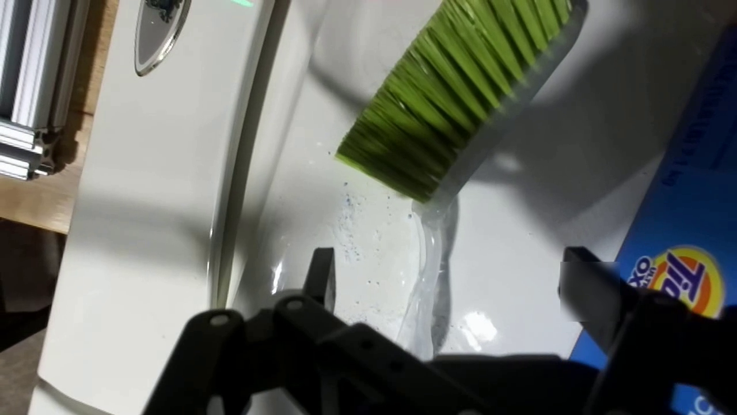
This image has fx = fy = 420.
Q: In this picture, how far from the camera is the point at (197, 223)?
(A) 14.6 in
(B) 9.7 in
A: B
Q: Which would the camera see as farther away: the point at (16, 211) or the point at (530, 220)?
(A) the point at (530, 220)
(B) the point at (16, 211)
A: B
Q: Depth comparison between the point at (604, 348) and the point at (383, 61): which is farther?
(A) the point at (604, 348)
(B) the point at (383, 61)
A: B
Q: distance camera the point at (97, 272)
(A) 10.8 in
(B) 18.9 in
A: A
Q: does the point at (316, 52) exceed 20 in in distance from the camera
(A) No
(B) Yes
A: A
